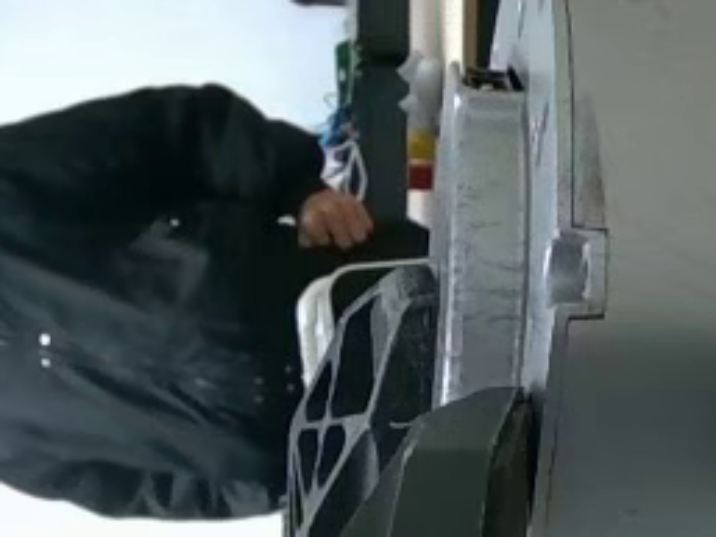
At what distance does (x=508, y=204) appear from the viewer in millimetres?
107

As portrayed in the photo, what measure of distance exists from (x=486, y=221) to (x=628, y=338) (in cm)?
2.3

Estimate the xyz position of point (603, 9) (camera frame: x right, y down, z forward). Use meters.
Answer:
(0.023, -0.025, 0.103)

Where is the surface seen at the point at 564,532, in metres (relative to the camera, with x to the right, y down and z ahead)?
(0.019, 0.024, 0.099)

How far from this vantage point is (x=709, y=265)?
90mm

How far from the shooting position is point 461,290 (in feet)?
0.352

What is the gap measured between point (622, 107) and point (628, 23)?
11 mm

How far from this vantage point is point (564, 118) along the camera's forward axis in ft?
0.313

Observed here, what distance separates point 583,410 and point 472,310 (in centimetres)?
1.8

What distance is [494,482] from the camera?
77 mm

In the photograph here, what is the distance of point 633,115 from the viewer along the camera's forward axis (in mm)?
96

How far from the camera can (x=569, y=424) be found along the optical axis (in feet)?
0.304

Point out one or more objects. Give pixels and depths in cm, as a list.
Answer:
- lid (488, 363): 10.7 cm

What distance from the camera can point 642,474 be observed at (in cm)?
9.5
